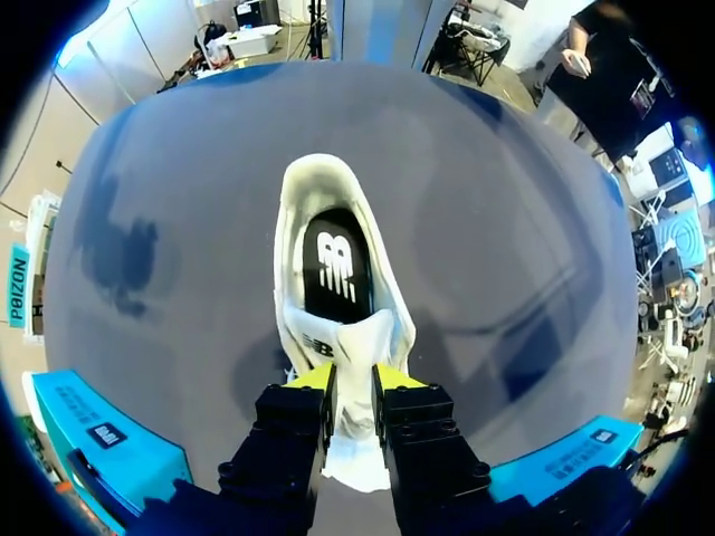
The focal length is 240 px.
Q: Depth estimate for the black insole at pixel (x=335, y=262), please.
A: 19.0cm
Q: The spot at pixel (x=463, y=391) or the spot at pixel (x=312, y=97), which one's closer?
A: the spot at pixel (x=463, y=391)
Q: How far back from the lens is the spot at pixel (x=326, y=123)?
A: 26.7cm
Q: 50cm — is the spot at pixel (x=177, y=376) closer than that to the camera? (yes/no)
A: yes
Q: Is the gap between the camera and the spot at pixel (x=235, y=134) smaller than 40cm? (yes/no)
A: yes
Q: What distance separates the spot at pixel (x=308, y=73) from the camera?
A: 28.8cm
